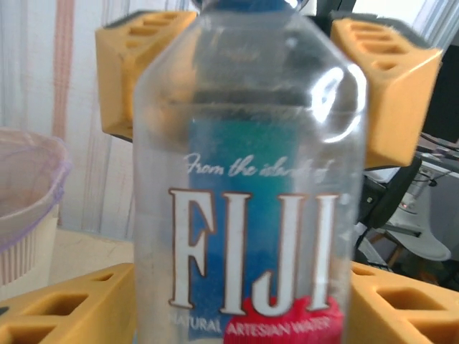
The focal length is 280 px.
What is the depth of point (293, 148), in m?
0.05
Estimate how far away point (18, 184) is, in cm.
47.1
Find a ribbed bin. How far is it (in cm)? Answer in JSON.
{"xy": [34, 159], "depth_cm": 45.7}
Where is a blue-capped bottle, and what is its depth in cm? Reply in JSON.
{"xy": [251, 105], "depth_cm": 5.5}
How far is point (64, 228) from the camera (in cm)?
69.8
